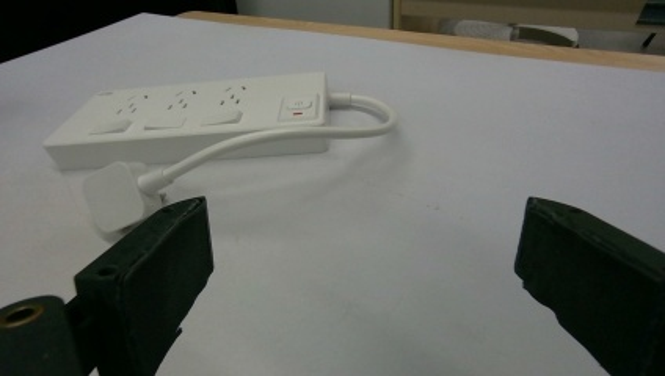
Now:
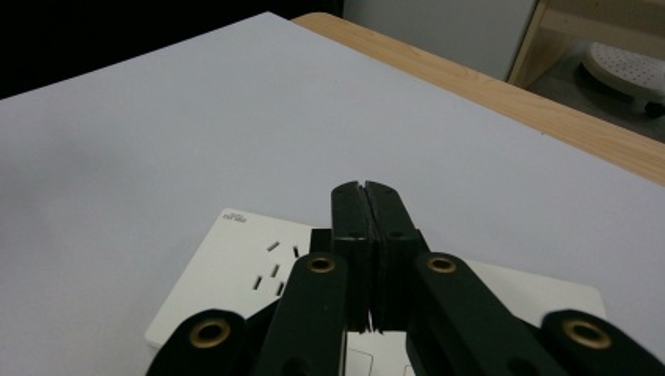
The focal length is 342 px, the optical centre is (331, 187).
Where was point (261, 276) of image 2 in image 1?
[121, 109]
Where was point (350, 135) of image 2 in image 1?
[201, 60]
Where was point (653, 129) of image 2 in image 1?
hidden
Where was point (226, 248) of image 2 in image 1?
[98, 105]
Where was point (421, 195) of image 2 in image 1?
[245, 74]
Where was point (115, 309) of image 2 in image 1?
[25, 161]
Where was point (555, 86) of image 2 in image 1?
hidden
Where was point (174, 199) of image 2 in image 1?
[67, 112]
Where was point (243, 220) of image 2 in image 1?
[111, 93]
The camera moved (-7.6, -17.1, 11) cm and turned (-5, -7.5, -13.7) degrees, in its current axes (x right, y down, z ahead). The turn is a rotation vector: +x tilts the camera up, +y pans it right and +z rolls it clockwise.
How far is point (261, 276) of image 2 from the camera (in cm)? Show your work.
In image 1: (121, 109)
Lens distortion: small
With the camera's turn undone = (121, 109) rotated by (5, 7.5, 13.7) degrees = (199, 42)
Shift in y = 42 - 276 = -234 px
Pixels from centre = 42 - 187 = -145 px
Depth = (focal length × move down - pixels from centre × move ahead) / shift = (342 × (-17.1) - (-145) × 11) / (-234) = (-5848.2 - (-1595)) / (-234) = -4253.2 / (-234) = 18.2 cm
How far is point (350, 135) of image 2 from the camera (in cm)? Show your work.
In image 1: (201, 60)
Lens distortion: small
With the camera's turn undone = (201, 60) rotated by (5, 7.5, 13.7) degrees = (282, 8)
Shift in y = 8 - 135 = -127 px
Pixels from centre = 8 - 187 = -179 px
Depth = (focal length × move down - pixels from centre × move ahead) / shift = (342 × (-17.1) - (-179) × 11) / (-127) = (-5848.2 - (-1969)) / (-127) = -3879.2 / (-127) = 30.5 cm
